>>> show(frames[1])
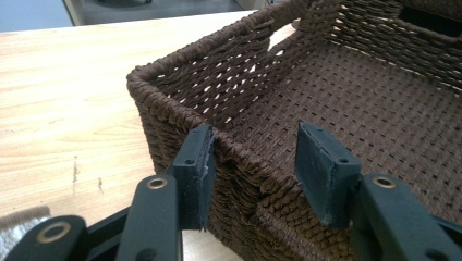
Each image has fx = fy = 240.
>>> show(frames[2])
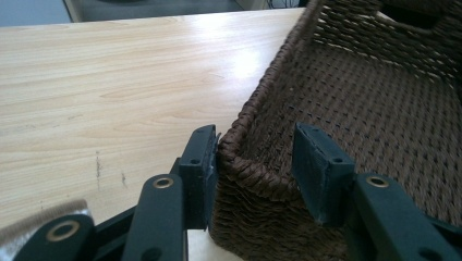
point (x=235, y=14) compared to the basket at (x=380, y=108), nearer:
basket at (x=380, y=108)
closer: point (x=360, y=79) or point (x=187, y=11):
point (x=360, y=79)
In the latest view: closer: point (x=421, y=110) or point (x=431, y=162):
point (x=431, y=162)
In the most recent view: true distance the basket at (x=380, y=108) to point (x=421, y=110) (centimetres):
6.4
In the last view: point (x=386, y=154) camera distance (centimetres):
27.0
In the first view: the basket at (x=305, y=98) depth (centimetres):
29.5
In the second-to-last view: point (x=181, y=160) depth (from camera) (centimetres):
7.6
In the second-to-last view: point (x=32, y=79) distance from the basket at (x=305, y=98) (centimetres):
33.7
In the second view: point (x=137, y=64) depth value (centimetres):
32.2
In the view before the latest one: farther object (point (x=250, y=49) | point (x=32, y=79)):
point (x=32, y=79)
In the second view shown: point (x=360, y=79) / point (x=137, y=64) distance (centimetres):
32.5
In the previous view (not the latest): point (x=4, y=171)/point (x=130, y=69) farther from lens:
point (x=130, y=69)
